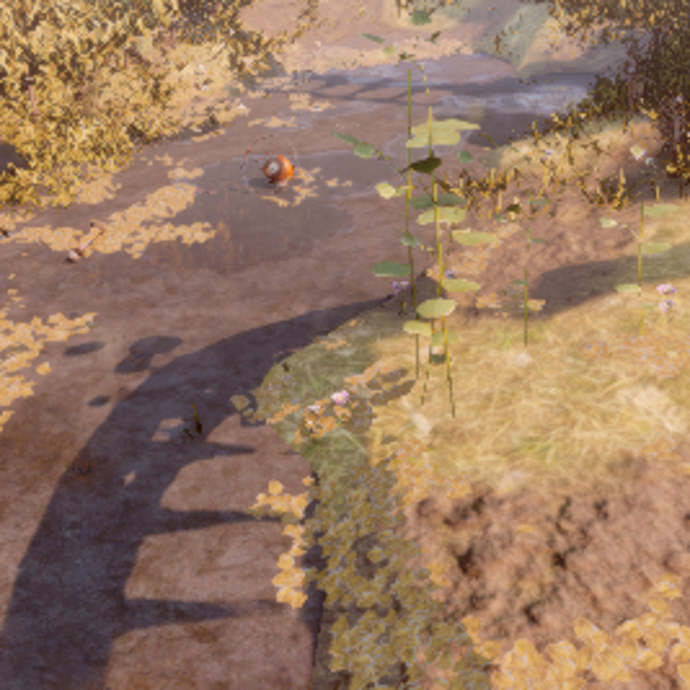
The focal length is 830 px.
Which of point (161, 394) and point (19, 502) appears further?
point (161, 394)

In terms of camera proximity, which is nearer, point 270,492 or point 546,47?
point 270,492

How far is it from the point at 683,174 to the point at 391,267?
5549mm

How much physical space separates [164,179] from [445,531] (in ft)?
33.5

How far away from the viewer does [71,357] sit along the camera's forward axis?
29.7ft

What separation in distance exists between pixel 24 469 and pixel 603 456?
4.83 m

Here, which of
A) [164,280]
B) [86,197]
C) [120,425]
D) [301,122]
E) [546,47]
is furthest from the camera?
[546,47]

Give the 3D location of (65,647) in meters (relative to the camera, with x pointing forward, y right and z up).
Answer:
(5.75, -1.84, -1.91)

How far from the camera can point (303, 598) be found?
5.95m

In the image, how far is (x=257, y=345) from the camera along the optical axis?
353 inches

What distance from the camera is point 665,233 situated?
956 centimetres

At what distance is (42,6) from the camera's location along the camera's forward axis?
2364 cm

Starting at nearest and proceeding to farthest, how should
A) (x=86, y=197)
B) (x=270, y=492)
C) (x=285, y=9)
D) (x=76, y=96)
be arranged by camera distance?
(x=270, y=492) → (x=86, y=197) → (x=76, y=96) → (x=285, y=9)

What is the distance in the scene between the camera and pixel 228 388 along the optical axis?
8263 millimetres

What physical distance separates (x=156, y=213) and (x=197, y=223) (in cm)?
98

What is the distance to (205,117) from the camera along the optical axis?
1806cm

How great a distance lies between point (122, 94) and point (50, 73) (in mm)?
1703

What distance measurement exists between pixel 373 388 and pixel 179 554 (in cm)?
232

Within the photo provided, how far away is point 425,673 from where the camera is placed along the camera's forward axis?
495 cm

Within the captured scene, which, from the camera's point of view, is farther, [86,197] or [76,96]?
[76,96]

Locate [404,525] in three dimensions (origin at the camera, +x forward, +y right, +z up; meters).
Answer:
(6.06, 0.40, -1.19)

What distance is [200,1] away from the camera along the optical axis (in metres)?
22.6

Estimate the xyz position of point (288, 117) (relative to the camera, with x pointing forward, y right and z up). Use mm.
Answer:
(17445, -1265, 5033)
